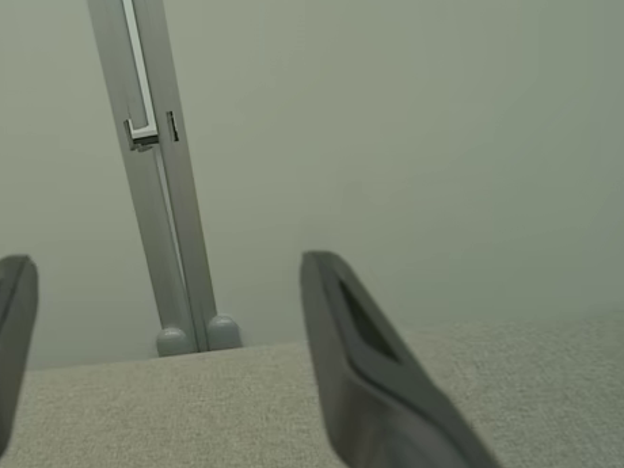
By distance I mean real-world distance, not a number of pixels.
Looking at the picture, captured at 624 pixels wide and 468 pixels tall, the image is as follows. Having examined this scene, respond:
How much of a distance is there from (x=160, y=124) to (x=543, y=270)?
1.270 feet

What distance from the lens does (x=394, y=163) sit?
0.670 meters

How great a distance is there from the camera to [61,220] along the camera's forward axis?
2.226 feet

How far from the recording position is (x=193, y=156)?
65.9 cm

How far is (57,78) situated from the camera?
0.625m

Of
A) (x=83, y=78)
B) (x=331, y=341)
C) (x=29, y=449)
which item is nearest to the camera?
(x=331, y=341)

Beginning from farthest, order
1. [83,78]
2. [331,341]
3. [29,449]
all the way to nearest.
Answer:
1. [83,78]
2. [29,449]
3. [331,341]

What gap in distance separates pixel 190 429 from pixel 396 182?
1.200ft

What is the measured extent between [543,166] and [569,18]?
0.128m

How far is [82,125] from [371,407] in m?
0.623

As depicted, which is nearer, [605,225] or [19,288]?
[19,288]

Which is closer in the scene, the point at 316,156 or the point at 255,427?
the point at 255,427

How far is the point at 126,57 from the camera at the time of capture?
61.6 cm

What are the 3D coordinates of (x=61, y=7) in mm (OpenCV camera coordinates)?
(-235, -219, 601)

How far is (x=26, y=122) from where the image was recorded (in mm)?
635

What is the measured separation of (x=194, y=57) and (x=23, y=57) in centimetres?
17.2

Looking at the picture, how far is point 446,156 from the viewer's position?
66.6cm

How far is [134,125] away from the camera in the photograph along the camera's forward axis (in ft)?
2.101

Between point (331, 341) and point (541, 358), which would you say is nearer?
point (331, 341)

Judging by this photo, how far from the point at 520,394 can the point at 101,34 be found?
1.500ft

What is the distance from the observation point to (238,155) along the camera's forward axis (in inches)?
26.08

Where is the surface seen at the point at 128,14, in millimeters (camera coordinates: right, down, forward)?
(-169, -208, 603)

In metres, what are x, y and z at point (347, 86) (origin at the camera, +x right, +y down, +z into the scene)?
(0.032, -0.138, 0.642)
